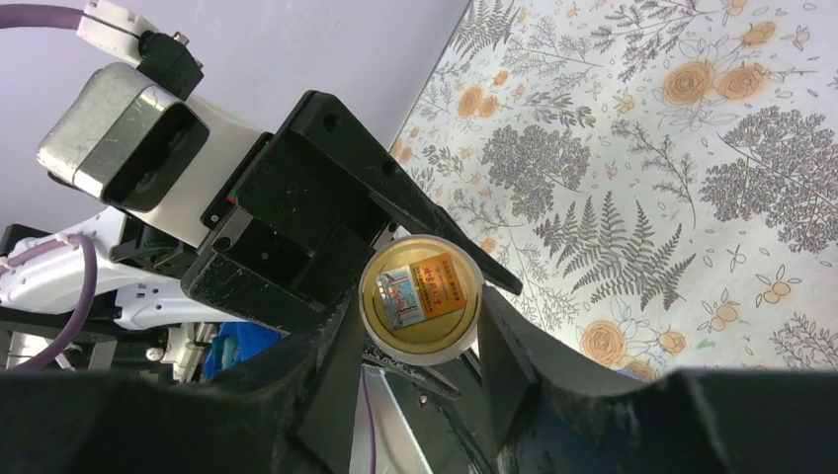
**Question:** How far back from the lens is the round bottle cap at <420, 288>? Round it.
**Answer:** 14 cm

